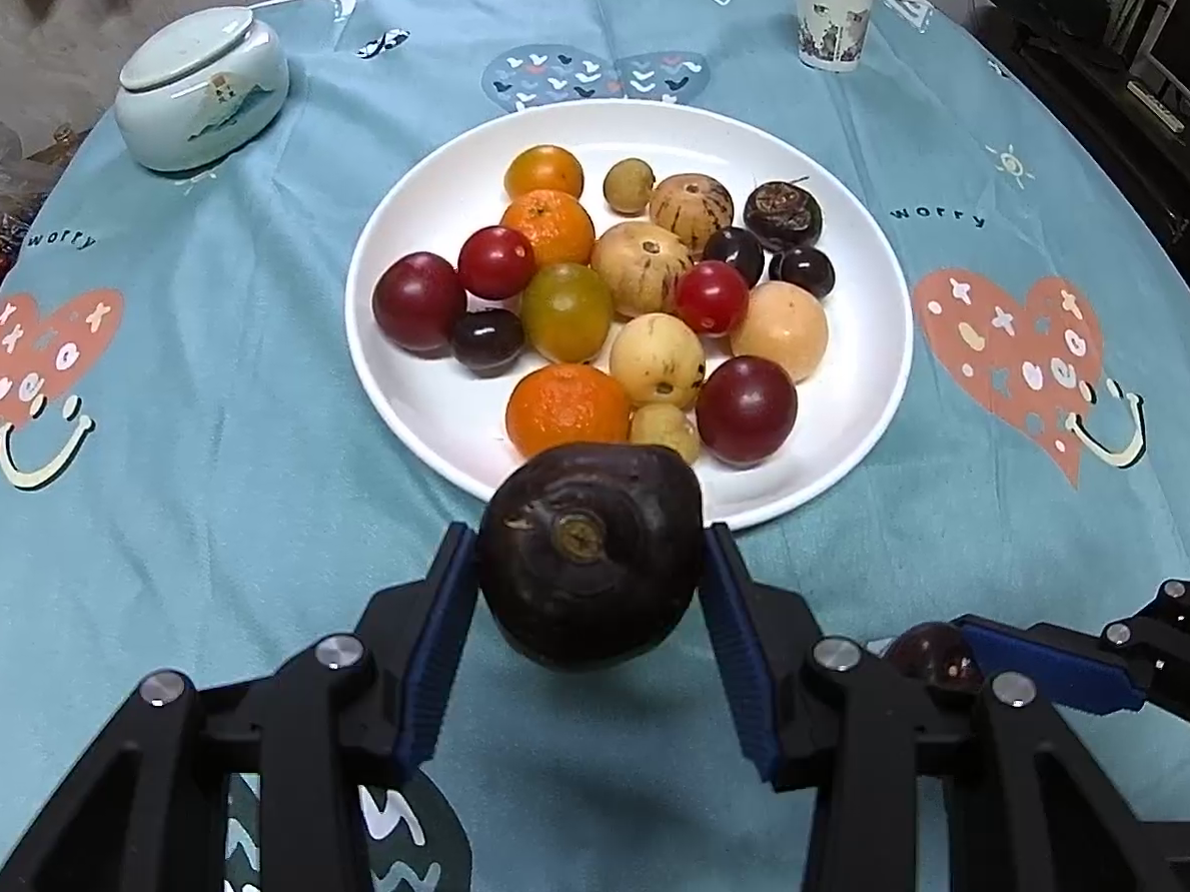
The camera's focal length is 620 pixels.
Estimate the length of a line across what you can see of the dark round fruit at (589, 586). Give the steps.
Real span ≈ 4.4 cm
Opposite edges: (589, 444), (589, 667)
Span in the image = 667 - 444 = 223 px
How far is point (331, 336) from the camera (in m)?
0.27
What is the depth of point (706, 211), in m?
0.27
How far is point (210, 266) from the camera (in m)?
0.29
